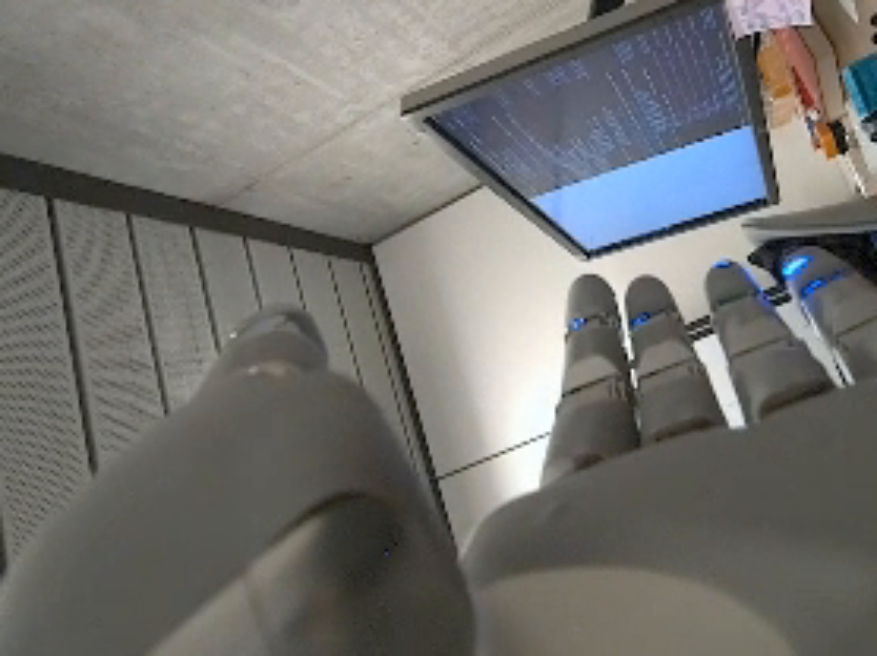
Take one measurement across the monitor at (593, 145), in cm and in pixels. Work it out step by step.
True span ≈ 35.5 cm
Endpoints: (489, 188), (755, 81)
Span in pixels = √((755 - 489)² + (188 - 81)²) = 287 px
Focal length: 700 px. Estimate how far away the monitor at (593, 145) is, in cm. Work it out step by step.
Depth = focal length · true span / span in pixels = 700 · 35.5 / 287 = 86.6 cm
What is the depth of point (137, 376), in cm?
162.1
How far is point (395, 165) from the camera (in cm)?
222.0
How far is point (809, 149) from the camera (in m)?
2.22
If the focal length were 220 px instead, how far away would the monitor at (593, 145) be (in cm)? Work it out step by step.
Depth = focal length · true span / span in pixels = 220 · 35.5 / 287 = 27.2 cm
